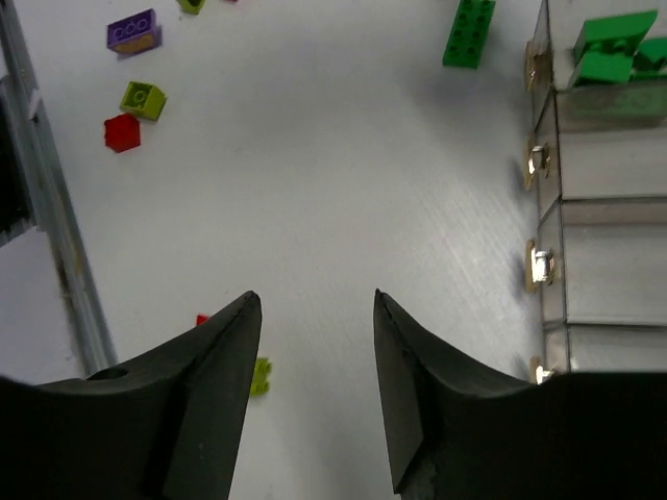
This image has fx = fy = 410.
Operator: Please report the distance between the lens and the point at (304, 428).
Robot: Close to 0.338 m.
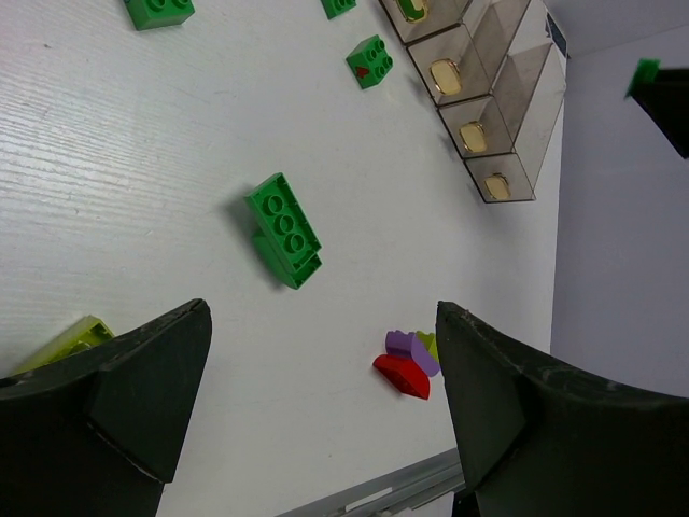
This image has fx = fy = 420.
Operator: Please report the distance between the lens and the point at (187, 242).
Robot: Close to 0.275 m.
